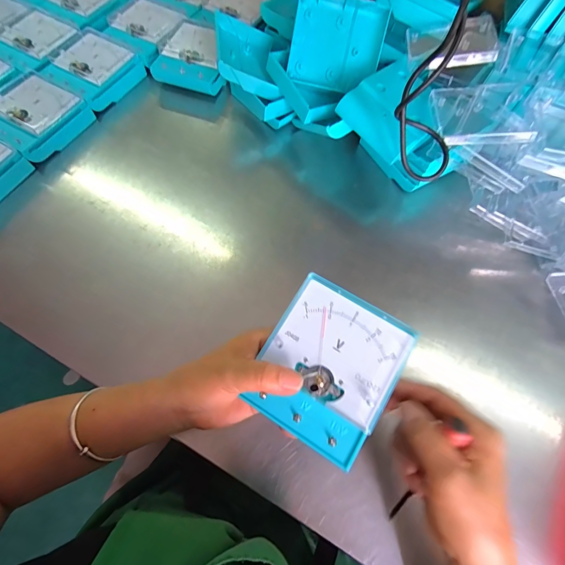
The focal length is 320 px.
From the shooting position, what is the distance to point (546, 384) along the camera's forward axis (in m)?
0.341

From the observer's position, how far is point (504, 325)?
1.207 ft

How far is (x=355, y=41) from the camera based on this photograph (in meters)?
0.419

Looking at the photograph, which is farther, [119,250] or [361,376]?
[119,250]

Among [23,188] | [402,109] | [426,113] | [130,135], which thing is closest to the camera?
[402,109]

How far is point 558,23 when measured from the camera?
1.197ft

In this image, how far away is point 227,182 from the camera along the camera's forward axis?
436mm

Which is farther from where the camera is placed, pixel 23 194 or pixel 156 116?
pixel 156 116

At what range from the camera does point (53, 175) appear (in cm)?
46.1

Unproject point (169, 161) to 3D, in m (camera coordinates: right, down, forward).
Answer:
(-0.158, -0.170, 0.454)

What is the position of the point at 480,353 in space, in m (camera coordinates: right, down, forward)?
(0.217, 0.078, 0.355)

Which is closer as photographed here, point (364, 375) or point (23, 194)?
point (364, 375)

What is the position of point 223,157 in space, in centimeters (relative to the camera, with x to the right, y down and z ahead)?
(-8.3, -17.6, 45.5)

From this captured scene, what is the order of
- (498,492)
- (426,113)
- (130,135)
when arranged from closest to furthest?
(498,492), (426,113), (130,135)

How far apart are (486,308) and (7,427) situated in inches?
19.14

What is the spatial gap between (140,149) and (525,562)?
0.636 m

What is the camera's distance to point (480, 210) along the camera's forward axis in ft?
1.285

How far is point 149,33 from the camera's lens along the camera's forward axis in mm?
505

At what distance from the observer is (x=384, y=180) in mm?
464

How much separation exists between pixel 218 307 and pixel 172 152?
24.5 cm

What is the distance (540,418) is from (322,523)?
0.790 feet

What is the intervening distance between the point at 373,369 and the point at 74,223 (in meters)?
0.399

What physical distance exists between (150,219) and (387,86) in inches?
13.23
